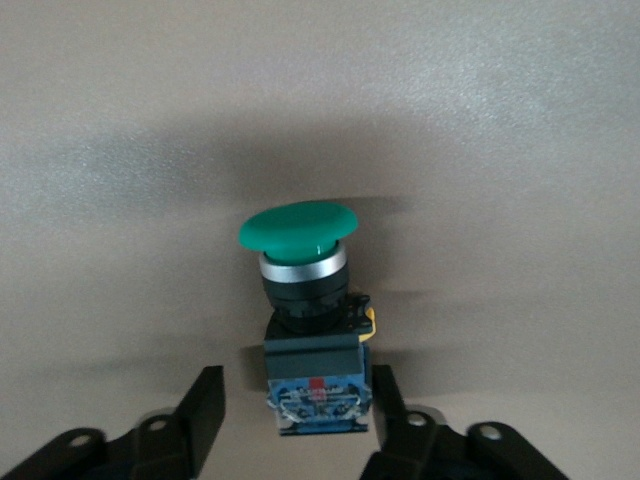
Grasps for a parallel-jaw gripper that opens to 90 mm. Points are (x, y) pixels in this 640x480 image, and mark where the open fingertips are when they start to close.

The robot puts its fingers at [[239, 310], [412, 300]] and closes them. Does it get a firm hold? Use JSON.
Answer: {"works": true}

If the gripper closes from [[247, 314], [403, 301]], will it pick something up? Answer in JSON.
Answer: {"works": true}

